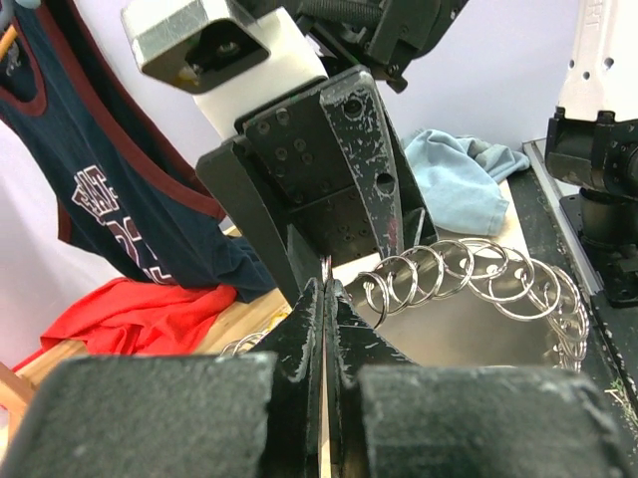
depth to the spot at (21, 405) (cm)	44
farthest of the spot at (197, 337) and the spot at (237, 101)	spot at (197, 337)
camera-to-spot at (265, 47) distance (cm)	16
closer: the spot at (193, 82) or the spot at (35, 117)	spot at (193, 82)
camera depth of the spot at (296, 102) (cm)	16
